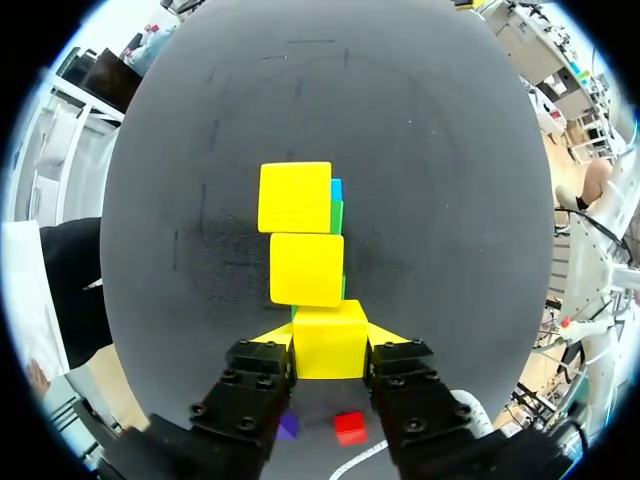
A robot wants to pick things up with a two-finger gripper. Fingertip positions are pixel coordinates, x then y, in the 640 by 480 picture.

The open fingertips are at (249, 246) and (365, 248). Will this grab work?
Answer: Yes

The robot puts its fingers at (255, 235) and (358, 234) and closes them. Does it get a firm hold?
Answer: Yes

